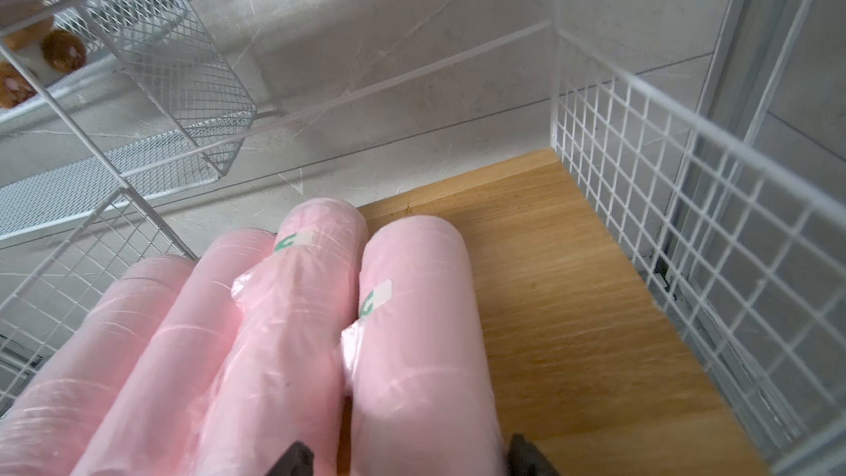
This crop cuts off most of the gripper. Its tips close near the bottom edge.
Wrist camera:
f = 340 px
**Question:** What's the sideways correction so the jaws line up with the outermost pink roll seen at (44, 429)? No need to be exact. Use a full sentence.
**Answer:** Lining my fingers up with the outermost pink roll seen at (44, 429) takes a sideways move of 0.14 meters to the left.

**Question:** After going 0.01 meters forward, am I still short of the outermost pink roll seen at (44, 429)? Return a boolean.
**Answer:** True

